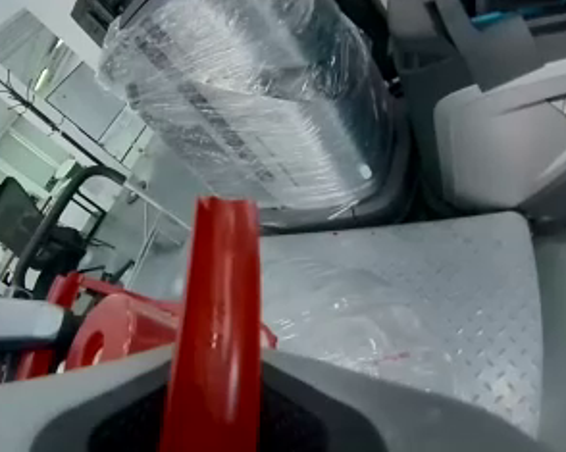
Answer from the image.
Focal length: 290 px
1. Estimate how far from the lens the spot @ (106,331) is. Reply in plain English.
I'd estimate 124 millimetres.
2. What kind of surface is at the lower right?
It is a grey metal-looking plate with a raised tread pattern.
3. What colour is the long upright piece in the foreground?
Bright red
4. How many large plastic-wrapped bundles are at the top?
There is one large plastic-wrapped bundle.
